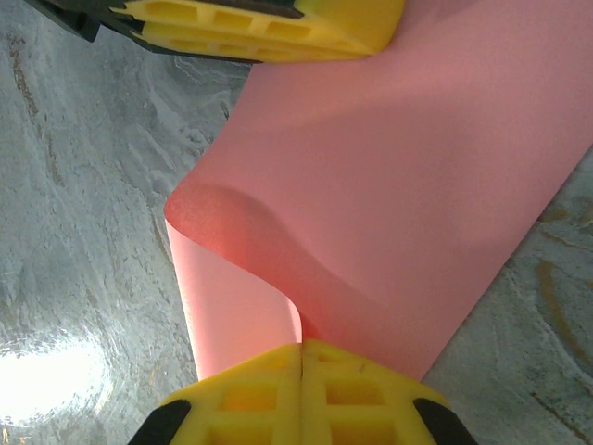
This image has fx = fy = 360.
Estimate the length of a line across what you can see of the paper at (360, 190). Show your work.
Real size ~ 12.3 cm
Edge pixels: (175, 190), (559, 190)
Size in the image = 559 - 175 = 384 px
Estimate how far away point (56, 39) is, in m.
0.198
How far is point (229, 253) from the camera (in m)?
0.127
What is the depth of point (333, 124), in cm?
10.8
